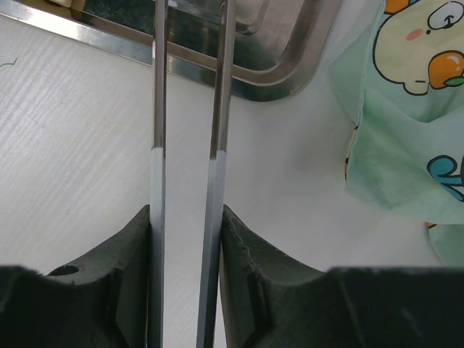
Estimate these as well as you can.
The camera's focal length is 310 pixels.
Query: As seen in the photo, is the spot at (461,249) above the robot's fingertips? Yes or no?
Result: no
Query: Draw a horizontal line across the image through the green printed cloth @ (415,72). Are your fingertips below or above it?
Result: below
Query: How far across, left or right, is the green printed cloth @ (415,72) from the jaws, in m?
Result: right by 0.155
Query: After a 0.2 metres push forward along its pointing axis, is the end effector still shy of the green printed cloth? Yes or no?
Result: no
